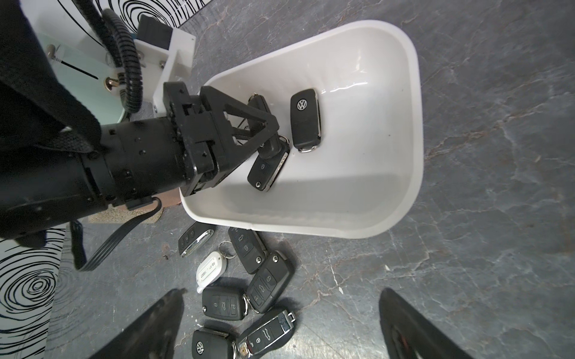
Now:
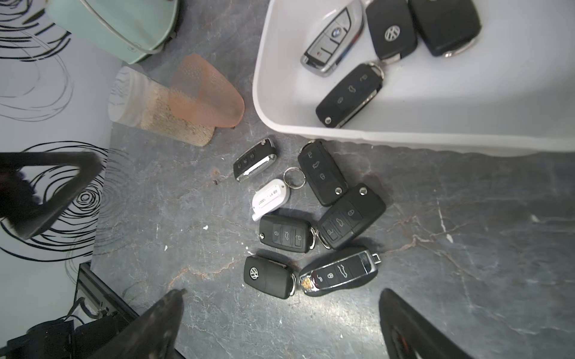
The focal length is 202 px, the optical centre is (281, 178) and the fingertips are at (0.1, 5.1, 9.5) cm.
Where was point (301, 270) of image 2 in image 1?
[239, 337]
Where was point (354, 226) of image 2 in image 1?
[272, 290]
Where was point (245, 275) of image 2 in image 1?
[193, 351]
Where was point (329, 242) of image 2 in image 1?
[256, 308]
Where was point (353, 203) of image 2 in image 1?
[269, 270]
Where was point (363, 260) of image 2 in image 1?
[281, 321]
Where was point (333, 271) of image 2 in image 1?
[259, 336]
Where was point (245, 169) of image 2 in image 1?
[186, 245]
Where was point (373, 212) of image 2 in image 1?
[283, 277]
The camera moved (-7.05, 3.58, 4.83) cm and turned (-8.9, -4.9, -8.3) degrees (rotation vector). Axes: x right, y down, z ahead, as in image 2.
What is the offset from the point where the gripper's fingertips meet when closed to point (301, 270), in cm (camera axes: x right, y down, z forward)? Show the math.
In image 1: (239, 337)
Lens distortion: small
Without the rotation = (239, 337) rotated by (8.9, 4.9, 8.3) degrees = (242, 284)
Shift in x = 242 - 301 = -59 px
Pixels from centre = 242 - 281 = -39 px
Depth = (focal length × move right - pixels from centre × move ahead) / shift = (202 × (-7.05) - (-39) × 4.83) / (-59) = (-1424.1 - (-188.37)) / (-59) = -1235.73 / (-59) = 20.9 cm
Right of the camera ≈ 2.0 cm
Down from the camera ≈ 8.9 cm
Offset = (right, down, depth) - fingertips = (2.0, 8.9, 20.9) - (0.1, 5.1, 9.5) = (1.9, 3.8, 11.4) cm
Between the fingers? no
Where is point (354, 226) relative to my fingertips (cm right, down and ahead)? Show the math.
In image 1: (272, 290)
Lens distortion: small
Without the rotation = (272, 290) rotated by (8.9, 4.9, 8.3) degrees = (277, 251)
Shift in x = 277 - 354 = -77 px
Pixels from centre = 277 - 281 = -4 px
Depth = (focal length × move right - pixels from centre × move ahead) / shift = (202 × (-7.05) - (-4) × 4.83) / (-77) = (-1424.1 - (-19.32)) / (-77) = -1404.78 / (-77) = 18.2 cm
Right of the camera ≈ 6.5 cm
Down from the camera ≈ 4.0 cm
Offset = (right, down, depth) - fingertips = (6.5, 4.0, 18.2) - (0.1, 5.1, 9.5) = (6.4, -1.1, 8.7) cm
Between the fingers? no
